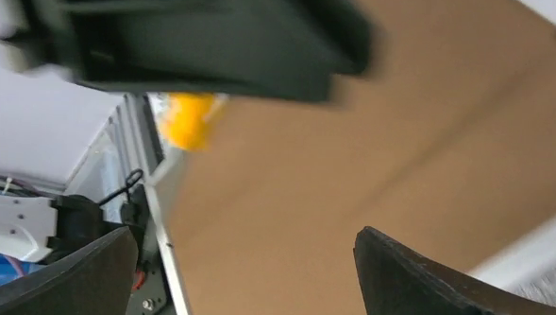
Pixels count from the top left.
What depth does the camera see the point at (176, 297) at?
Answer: 45.7 cm.
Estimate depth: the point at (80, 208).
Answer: 47.1 cm.
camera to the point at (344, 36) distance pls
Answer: 11.0 cm.
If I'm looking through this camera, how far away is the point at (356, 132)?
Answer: 36.0 cm.
